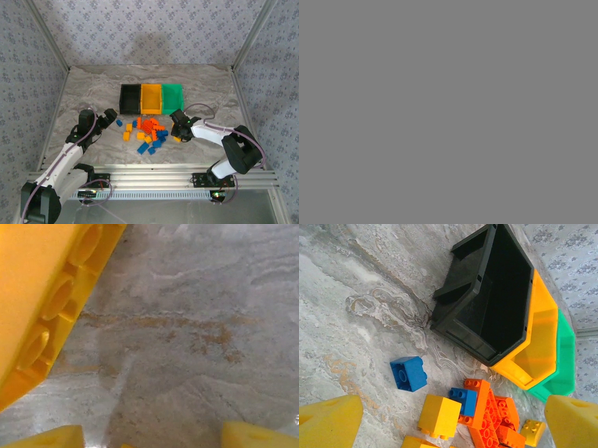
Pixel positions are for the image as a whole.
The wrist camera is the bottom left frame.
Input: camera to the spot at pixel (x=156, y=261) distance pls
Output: 8.8 cm
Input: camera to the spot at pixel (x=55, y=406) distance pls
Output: 10.3 cm
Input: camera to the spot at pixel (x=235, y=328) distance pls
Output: 8.9 cm
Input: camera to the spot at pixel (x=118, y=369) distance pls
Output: 9.7 cm
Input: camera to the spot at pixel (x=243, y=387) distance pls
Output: 9.2 cm
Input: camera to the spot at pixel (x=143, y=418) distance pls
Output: 9.9 cm
